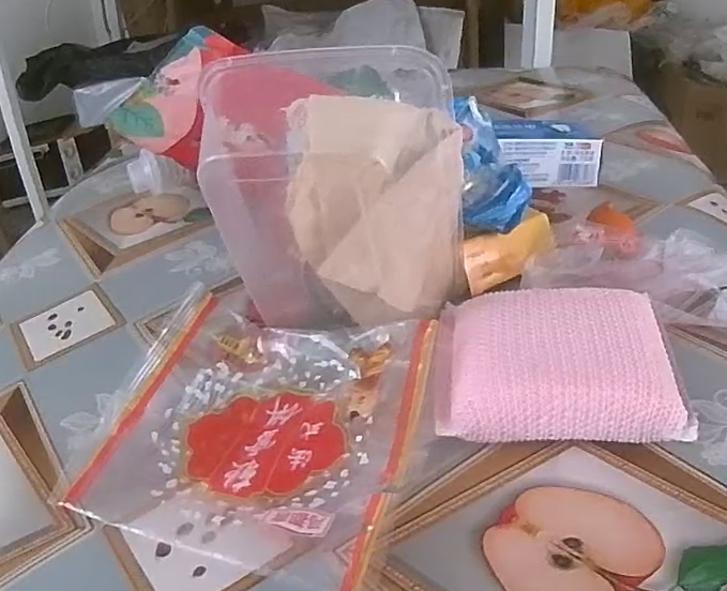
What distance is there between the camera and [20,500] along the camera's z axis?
269mm

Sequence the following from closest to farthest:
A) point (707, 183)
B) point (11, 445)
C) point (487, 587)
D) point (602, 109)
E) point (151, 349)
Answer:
point (487, 587)
point (11, 445)
point (151, 349)
point (707, 183)
point (602, 109)

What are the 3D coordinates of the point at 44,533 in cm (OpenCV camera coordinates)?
(-14.5, 9.6, 25.2)

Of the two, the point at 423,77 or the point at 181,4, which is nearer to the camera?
the point at 423,77

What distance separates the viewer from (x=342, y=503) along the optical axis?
0.822 feet

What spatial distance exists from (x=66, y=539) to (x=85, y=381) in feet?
0.352

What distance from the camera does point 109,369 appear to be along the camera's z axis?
0.344 meters

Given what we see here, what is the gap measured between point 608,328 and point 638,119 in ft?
1.378

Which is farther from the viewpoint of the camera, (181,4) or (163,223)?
(181,4)

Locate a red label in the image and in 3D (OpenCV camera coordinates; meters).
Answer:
[258,448], at (-0.047, 0.066, 0.283)

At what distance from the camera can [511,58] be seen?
5.902 feet

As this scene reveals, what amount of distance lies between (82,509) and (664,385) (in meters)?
0.259

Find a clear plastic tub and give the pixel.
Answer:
(290, 180)

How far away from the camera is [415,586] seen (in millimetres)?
216

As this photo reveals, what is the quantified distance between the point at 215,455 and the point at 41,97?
1.393 m

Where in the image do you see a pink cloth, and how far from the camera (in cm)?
[558, 378], 26.3 cm

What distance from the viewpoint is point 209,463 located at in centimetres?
27.8

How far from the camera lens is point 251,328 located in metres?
0.360

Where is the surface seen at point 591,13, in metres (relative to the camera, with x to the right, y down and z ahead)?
(0.636, -0.879, 1.770)

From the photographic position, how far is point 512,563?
0.717ft
